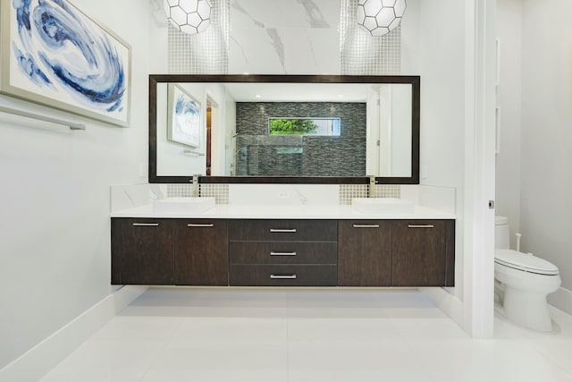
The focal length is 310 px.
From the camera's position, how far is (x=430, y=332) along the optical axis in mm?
2162

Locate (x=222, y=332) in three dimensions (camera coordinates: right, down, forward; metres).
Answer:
(-0.44, 0.98, 2.15)

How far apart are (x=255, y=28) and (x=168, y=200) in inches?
69.4

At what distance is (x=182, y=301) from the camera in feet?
8.63

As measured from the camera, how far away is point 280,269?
2275 mm

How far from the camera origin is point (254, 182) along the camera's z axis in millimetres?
2906

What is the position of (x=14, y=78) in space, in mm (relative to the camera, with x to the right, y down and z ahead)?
(-1263, -524, 1441)

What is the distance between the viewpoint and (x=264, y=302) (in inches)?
103

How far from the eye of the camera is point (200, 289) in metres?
2.89

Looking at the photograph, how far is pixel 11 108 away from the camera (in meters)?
1.37

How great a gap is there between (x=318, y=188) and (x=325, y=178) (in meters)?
0.11

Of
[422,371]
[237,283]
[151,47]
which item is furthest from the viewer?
[151,47]

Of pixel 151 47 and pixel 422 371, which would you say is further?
pixel 151 47

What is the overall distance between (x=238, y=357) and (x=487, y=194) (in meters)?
1.89

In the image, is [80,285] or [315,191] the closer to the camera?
[80,285]

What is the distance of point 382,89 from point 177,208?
2091 mm

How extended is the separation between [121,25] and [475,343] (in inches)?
134

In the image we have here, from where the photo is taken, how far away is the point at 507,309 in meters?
2.34

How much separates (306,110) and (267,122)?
37cm

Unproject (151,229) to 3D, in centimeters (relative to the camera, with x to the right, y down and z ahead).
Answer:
(-99, 28, 227)

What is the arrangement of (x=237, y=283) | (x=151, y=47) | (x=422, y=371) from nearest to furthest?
(x=422, y=371) → (x=237, y=283) → (x=151, y=47)

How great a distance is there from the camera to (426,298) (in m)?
2.74
